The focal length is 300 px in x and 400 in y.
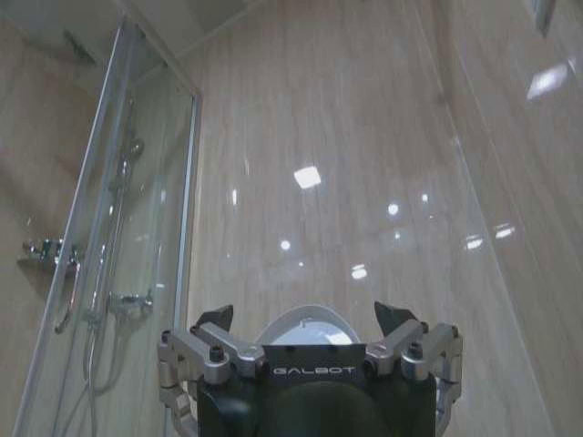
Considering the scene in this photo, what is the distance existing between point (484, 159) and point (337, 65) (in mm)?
707

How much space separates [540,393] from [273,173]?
95.7cm

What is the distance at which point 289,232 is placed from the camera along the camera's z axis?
3.599 ft

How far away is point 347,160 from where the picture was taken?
3.570 feet

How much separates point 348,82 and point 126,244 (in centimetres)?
96.6

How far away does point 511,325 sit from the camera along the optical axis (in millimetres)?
714

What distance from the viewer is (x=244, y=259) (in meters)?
1.143

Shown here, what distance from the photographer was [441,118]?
0.988 m

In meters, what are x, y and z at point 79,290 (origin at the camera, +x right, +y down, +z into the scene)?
(-0.624, 0.141, 0.833)

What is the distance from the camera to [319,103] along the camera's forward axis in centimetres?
122.9

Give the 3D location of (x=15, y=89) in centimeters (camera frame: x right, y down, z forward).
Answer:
(-144.8, -52.1, 148.8)

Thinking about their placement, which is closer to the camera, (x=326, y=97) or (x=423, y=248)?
(x=423, y=248)

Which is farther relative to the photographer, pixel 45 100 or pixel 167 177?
pixel 45 100

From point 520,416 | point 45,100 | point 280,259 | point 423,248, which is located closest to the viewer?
point 520,416

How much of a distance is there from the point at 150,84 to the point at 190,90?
24.8cm

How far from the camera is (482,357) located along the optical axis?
720 mm

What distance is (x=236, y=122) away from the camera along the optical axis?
140.3 cm

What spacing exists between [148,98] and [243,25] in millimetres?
639

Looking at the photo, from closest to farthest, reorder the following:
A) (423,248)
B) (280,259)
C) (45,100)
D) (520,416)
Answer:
(520,416), (423,248), (280,259), (45,100)

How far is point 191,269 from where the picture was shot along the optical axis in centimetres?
123.5

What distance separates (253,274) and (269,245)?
0.100m

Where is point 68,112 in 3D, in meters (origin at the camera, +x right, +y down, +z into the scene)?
(-1.341, -0.496, 1.702)
